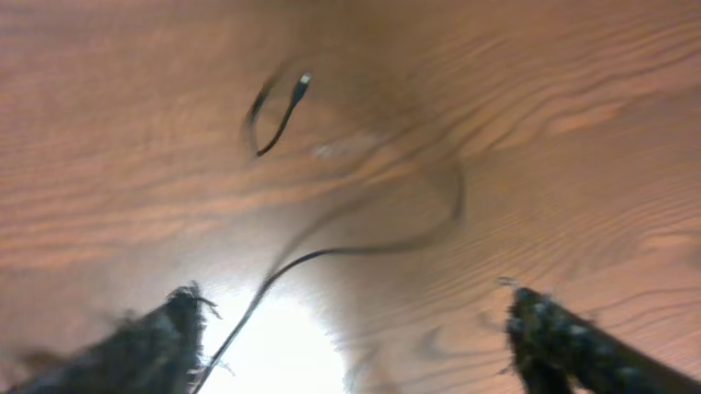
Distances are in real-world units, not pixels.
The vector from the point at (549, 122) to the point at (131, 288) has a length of 0.48 metres.
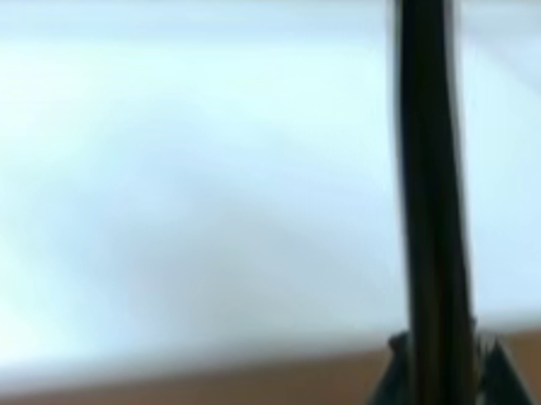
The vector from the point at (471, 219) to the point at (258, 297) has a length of 0.20 metres.
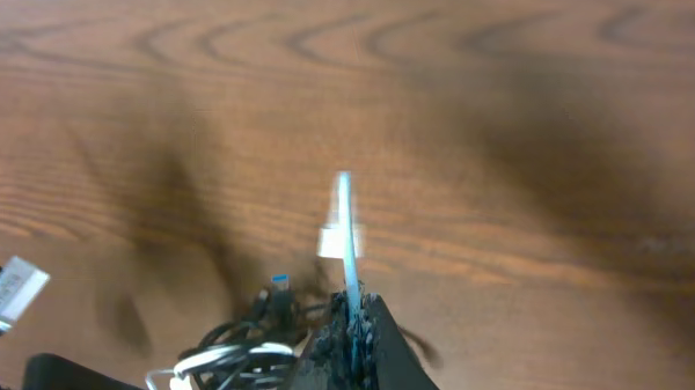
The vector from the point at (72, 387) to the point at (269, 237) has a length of 0.20 metres.
